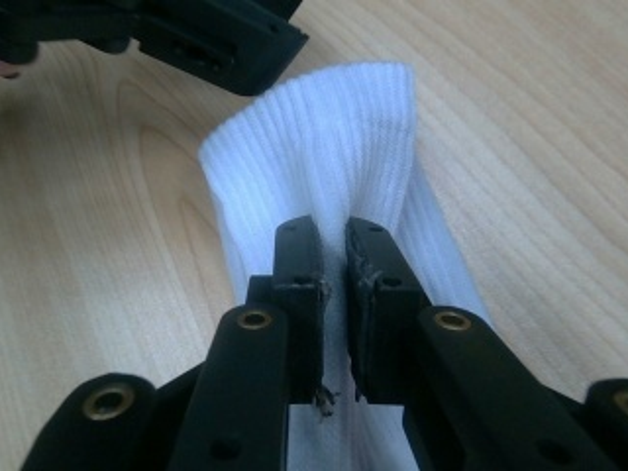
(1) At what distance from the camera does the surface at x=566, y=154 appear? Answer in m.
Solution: 0.149 m.
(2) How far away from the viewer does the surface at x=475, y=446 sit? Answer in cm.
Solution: 5.1 cm.
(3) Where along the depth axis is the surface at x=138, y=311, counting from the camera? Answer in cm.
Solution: 14.0 cm.
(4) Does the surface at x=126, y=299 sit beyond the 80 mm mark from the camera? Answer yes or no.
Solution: Yes.
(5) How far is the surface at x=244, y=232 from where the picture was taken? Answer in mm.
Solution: 104 mm.
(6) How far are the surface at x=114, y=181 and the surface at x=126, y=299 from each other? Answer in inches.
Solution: 1.9 in.
